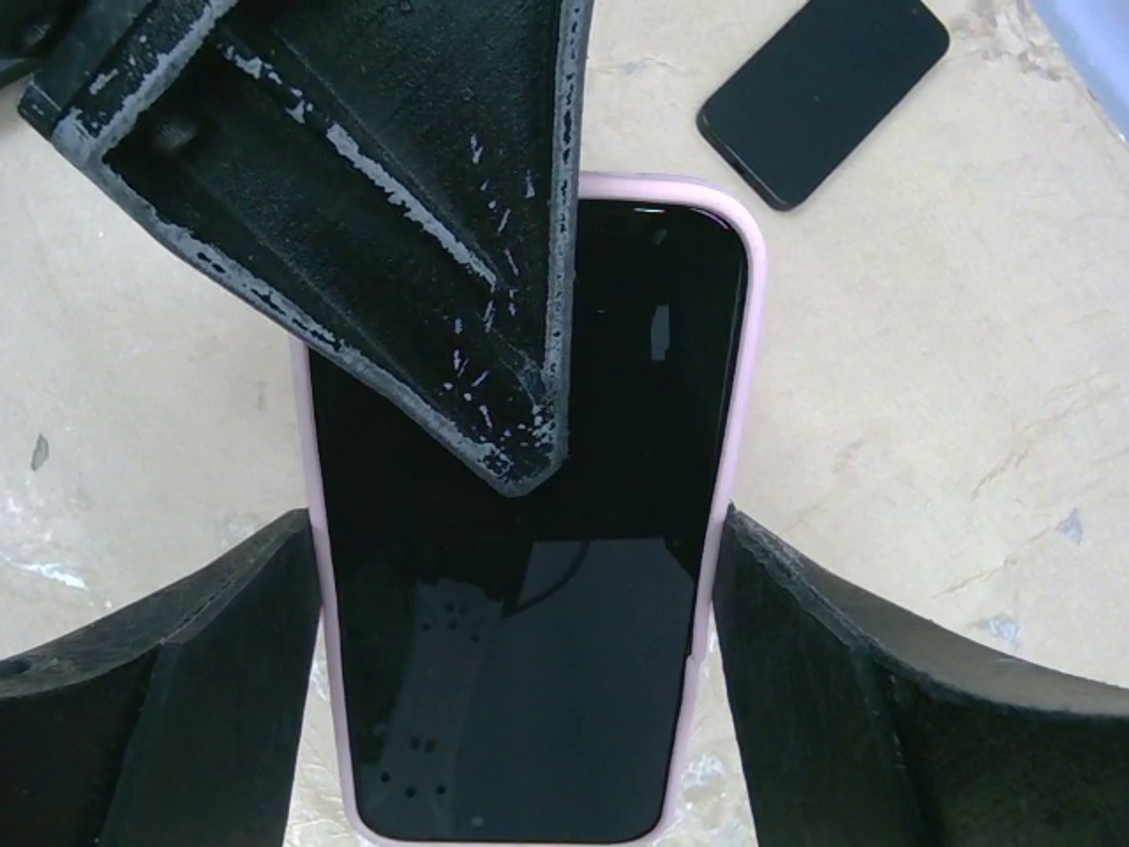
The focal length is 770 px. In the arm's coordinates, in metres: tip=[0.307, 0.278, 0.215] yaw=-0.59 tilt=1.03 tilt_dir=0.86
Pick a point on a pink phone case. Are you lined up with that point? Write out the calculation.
Pink phone case: pixel (602, 186)
Where the gripper would land, going straight down: (515, 569)
Gap right in the picture ≈ 0.004 m
Gap up in the picture ≈ 0.053 m
Picture right, in the arm's axes = (cos(yaw), sin(yaw)) = (cos(-0.59), sin(-0.59)) = (0.831, -0.556)
Picture up, in the arm's axes = (-sin(yaw), cos(yaw)) = (0.556, 0.831)
Move = gap right × picture right + gap up × picture up = 0.004 × (0.831, -0.556) + 0.053 × (0.556, 0.831) = (0.033, 0.042) m
Goal = tip + move = (0.307, 0.278) + (0.033, 0.042) = (0.340, 0.320) m
Distance to move = √(0.033² + 0.042²) = 0.053 m
Lined up (within 0.02 m)? 0.053 ≥ 0.02, so no
